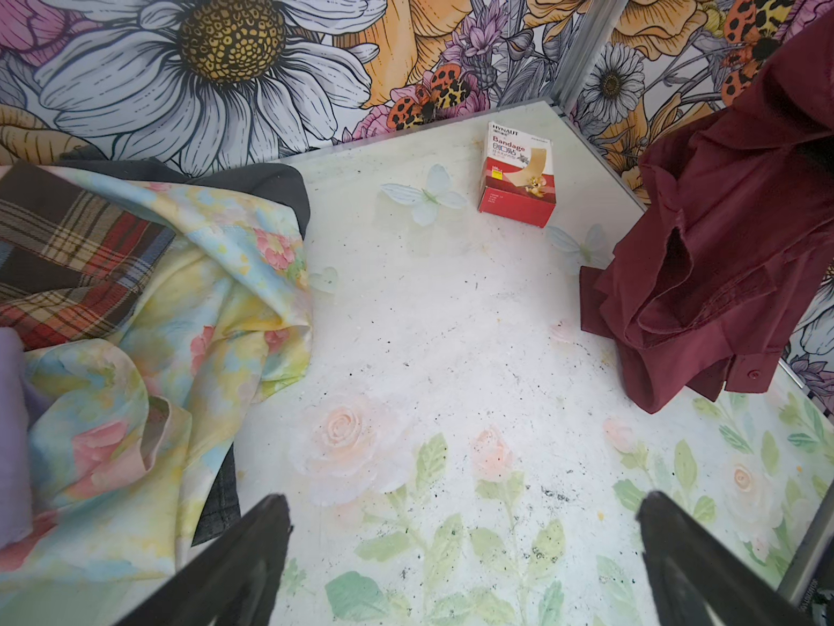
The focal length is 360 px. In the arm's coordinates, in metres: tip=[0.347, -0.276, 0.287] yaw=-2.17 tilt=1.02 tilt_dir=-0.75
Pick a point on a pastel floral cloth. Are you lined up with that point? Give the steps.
Pastel floral cloth: at (155, 417)
Going straight down, the gripper lands at: (392, 533)
Offset right in the picture ≈ -0.152 m
Offset up in the picture ≈ 0.056 m
Picture right, in the arm's axes = (cos(yaw), sin(yaw)) = (cos(-2.17), sin(-2.17)) = (-0.564, -0.826)
Picture up, in the arm's axes = (-sin(yaw), cos(yaw)) = (0.826, -0.564)
Move = offset right × picture right + offset up × picture up = -0.152 × (-0.564, -0.826) + 0.056 × (0.826, -0.564) = (0.132, 0.094) m
Target = tip + move = (0.347, -0.276) + (0.132, 0.094) = (0.479, -0.182) m
Length of the move = √(0.132² + 0.094²) = 0.162 m
Lined up (within 0.02 m)? 0.162 ≥ 0.02, so no
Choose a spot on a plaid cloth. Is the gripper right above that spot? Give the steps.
Plaid cloth: at (63, 256)
Going straight down, the gripper lands at: (392, 533)
Offset right in the picture ≈ -0.260 m
Offset up in the picture ≈ 0.165 m
Picture right, in the arm's axes = (cos(yaw), sin(yaw)) = (cos(-2.17), sin(-2.17)) = (-0.564, -0.826)
Picture up, in the arm's axes = (-sin(yaw), cos(yaw)) = (0.826, -0.564)
Move = offset right × picture right + offset up × picture up = -0.260 × (-0.564, -0.826) + 0.165 × (0.826, -0.564) = (0.283, 0.122) m
Target = tip + move = (0.347, -0.276) + (0.283, 0.122) = (0.630, -0.154) m
Length of the move = √(0.283² + 0.122²) = 0.308 m
Lined up (within 0.02 m)? 0.308 ≥ 0.02, so no
